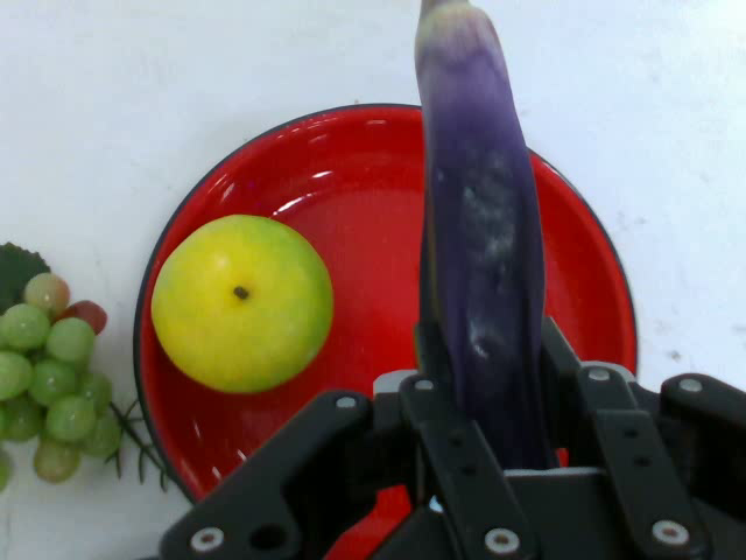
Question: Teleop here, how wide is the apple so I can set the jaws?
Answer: 8.0 cm

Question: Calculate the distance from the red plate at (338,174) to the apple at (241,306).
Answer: 11.3 cm

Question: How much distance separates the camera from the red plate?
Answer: 38.7 cm

